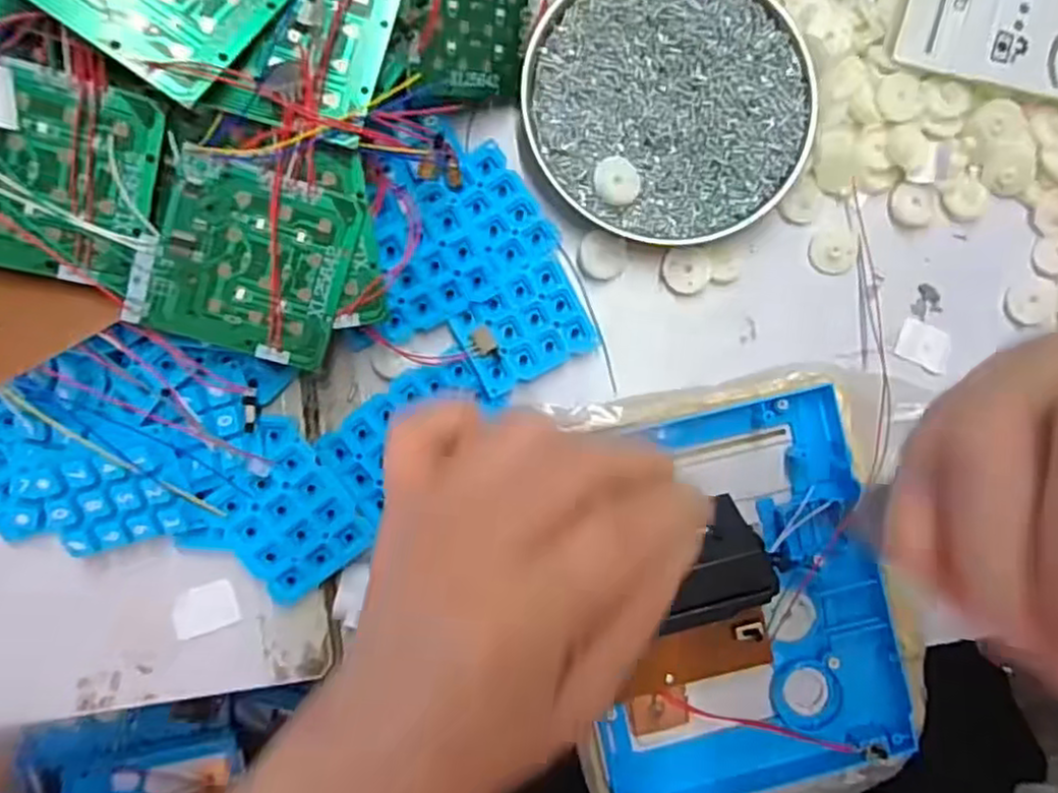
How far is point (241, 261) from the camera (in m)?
0.28
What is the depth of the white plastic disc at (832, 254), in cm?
35.7
